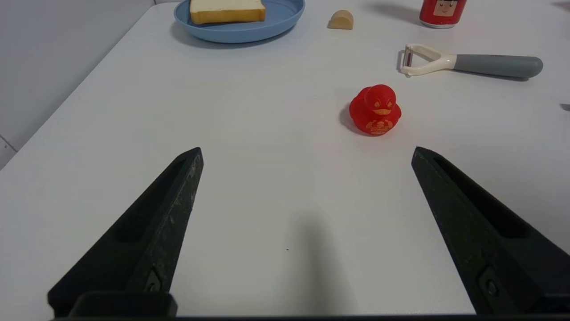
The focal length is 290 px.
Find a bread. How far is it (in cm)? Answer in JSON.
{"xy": [242, 14], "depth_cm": 43.8}
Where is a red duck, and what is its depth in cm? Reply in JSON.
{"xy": [375, 110], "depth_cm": 23.8}
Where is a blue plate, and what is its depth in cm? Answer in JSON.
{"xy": [242, 34], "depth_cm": 38.0}
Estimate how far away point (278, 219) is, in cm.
20.1
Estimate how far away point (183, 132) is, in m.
0.270
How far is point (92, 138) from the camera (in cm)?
26.8
